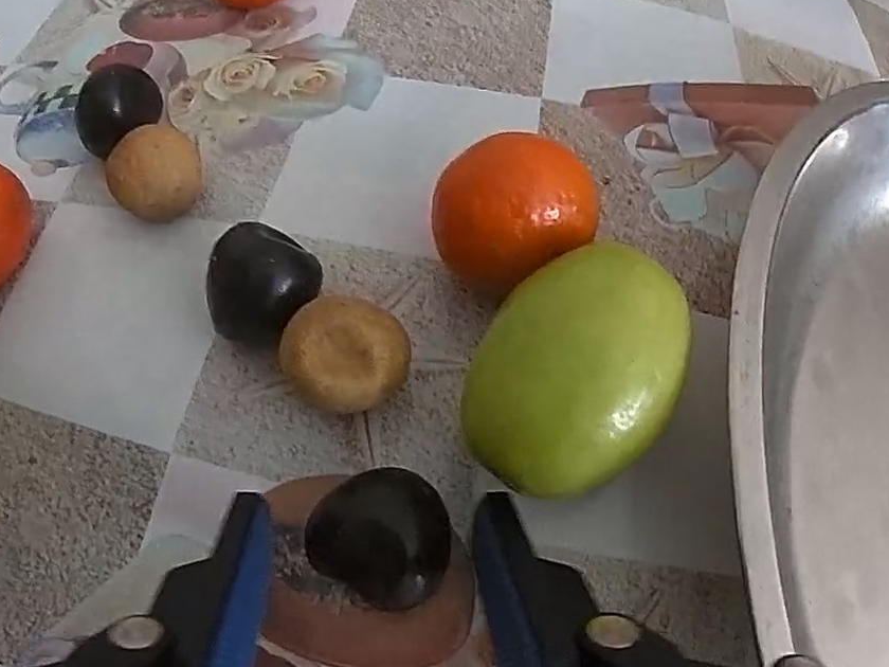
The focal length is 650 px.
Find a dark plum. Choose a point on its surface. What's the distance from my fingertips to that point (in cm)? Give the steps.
Where the fingertips would meet: at (370, 523), depth ≈ 12.9 cm
Dark plum: at (382, 536), depth ≈ 10.9 cm
Forward = object depth − fingertip depth = 10.9 − 12.9 = -2.0 cm
Right of the fingertips ≈ 0.2 cm
Down from the fingertips ≈ -0.3 cm
Distance = √(forward² + right² + down²) = √((-2.0)² + 0.2² + (-0.3)²) = 2.0 cm
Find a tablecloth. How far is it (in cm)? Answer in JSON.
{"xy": [454, 41], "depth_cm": 18.5}
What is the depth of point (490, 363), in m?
0.112
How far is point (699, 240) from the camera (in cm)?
14.8
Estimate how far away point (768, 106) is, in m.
0.166
